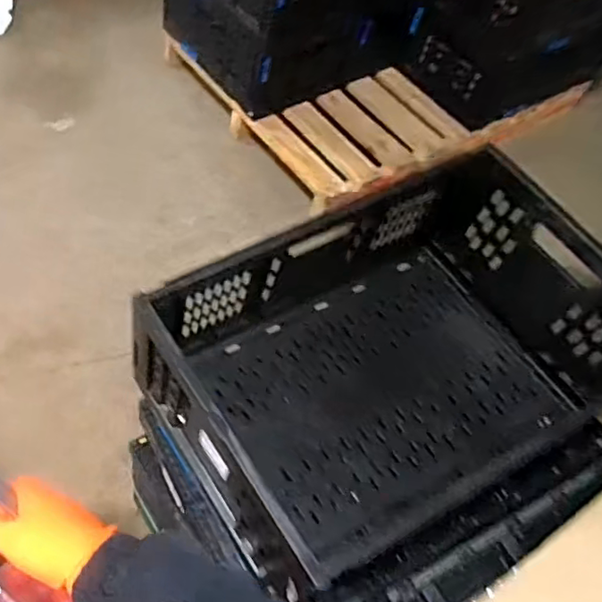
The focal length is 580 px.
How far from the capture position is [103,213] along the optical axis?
1.904 metres

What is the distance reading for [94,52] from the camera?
2.287 metres

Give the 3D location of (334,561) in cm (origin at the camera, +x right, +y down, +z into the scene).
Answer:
(4.3, 36.1, 79.0)

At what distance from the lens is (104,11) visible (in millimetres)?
2416

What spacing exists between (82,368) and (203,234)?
2.018ft

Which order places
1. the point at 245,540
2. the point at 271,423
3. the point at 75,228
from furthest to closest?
the point at 75,228
the point at 271,423
the point at 245,540

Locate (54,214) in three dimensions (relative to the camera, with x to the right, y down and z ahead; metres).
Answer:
(-0.828, -0.286, 1.871)

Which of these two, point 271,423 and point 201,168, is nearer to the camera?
point 271,423

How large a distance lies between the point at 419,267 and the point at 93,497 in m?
0.887

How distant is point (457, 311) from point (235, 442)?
596mm

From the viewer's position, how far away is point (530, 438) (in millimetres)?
994

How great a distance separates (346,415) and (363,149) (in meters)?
1.457

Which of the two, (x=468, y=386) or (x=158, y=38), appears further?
(x=158, y=38)

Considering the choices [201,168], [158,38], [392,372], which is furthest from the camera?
[158,38]

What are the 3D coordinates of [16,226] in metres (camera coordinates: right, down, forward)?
(-0.936, -0.247, 1.810)

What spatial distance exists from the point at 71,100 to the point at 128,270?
841mm

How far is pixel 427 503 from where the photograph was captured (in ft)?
2.908

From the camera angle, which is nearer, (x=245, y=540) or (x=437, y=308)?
(x=245, y=540)

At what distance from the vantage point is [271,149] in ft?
6.985

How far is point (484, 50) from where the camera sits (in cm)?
229.3

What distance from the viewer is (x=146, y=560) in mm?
345

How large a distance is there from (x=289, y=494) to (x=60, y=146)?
1683 millimetres

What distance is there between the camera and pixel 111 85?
7.255ft
